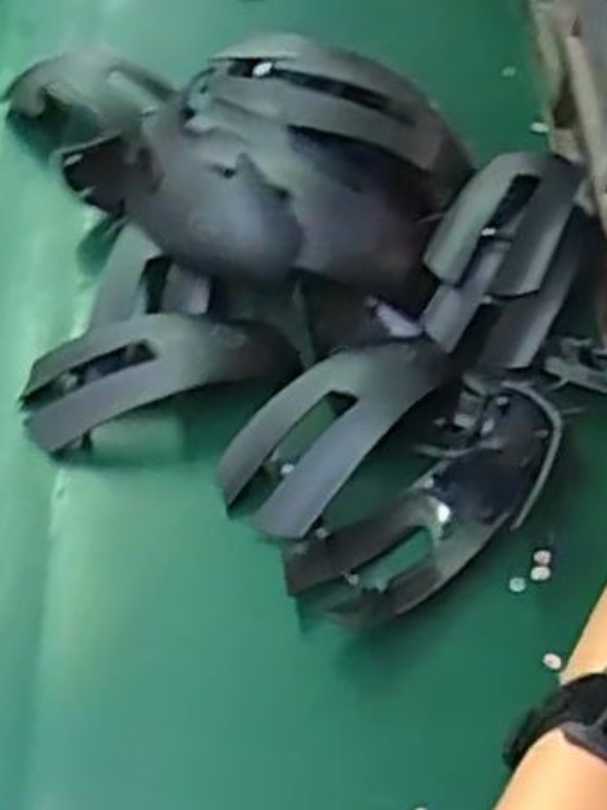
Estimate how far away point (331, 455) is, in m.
0.46
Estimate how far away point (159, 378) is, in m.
0.48
